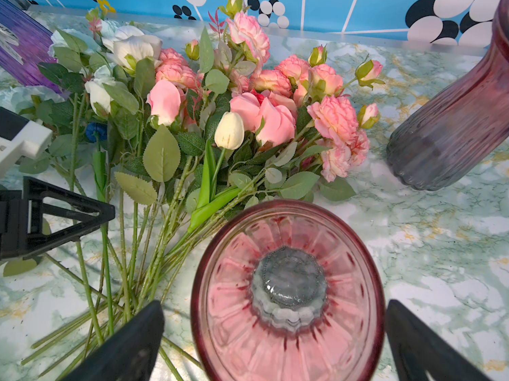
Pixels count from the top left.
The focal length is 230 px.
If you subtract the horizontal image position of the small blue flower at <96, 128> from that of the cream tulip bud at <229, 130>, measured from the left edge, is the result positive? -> Yes
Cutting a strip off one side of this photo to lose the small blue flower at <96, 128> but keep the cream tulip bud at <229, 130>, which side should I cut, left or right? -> Left
